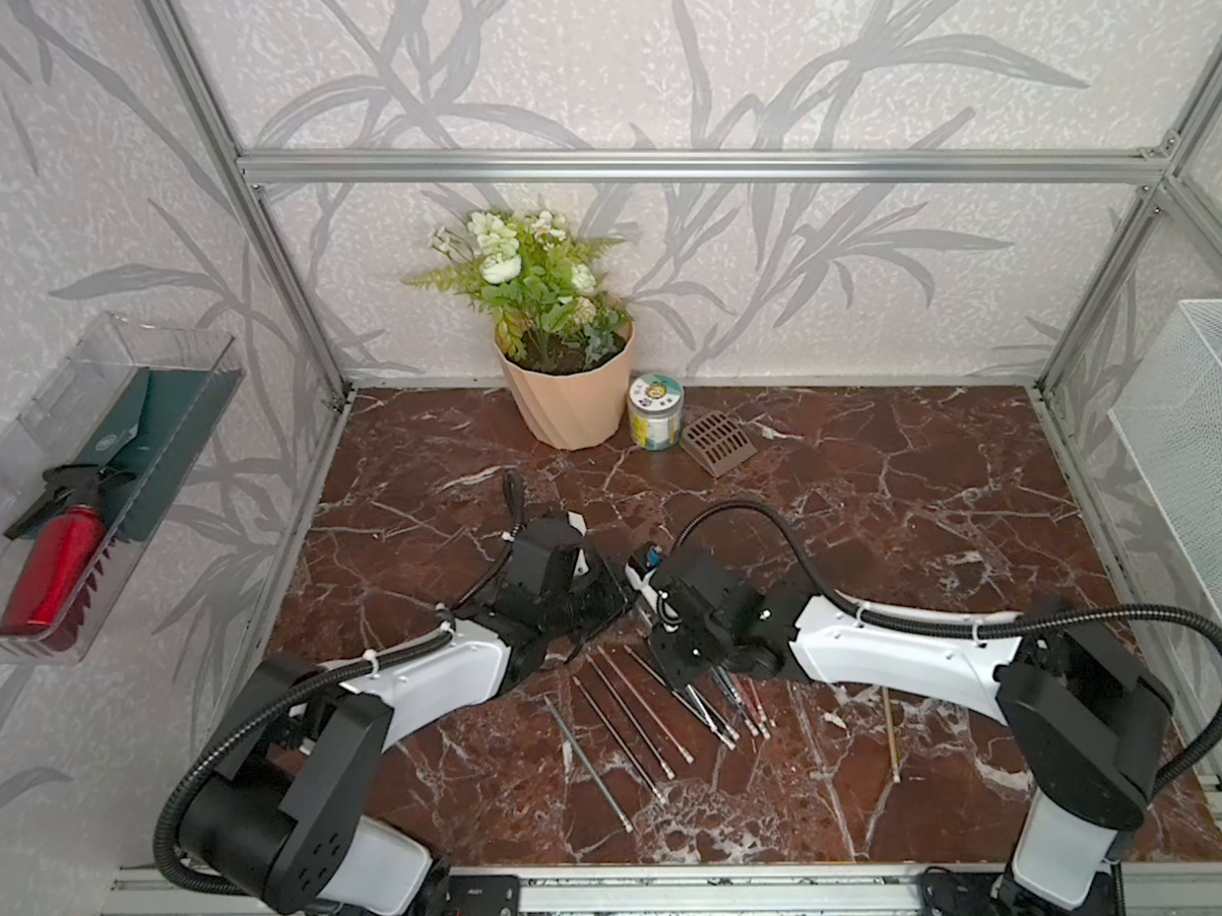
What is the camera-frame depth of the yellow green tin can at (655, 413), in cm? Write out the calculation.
Edges: (655, 375), (655, 451)
True size ~ 11.5 cm
Size in the image = 451 - 375 = 76 px
Focal length ~ 750 px
Distance = focal length * true size / size in the image = 750 * 11.5 / 76 = 113.5 cm
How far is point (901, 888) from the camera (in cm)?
78.2
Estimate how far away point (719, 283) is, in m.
1.133
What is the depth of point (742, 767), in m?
0.849
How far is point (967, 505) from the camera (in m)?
1.082
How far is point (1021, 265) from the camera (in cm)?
110.6
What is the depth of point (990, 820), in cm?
81.8
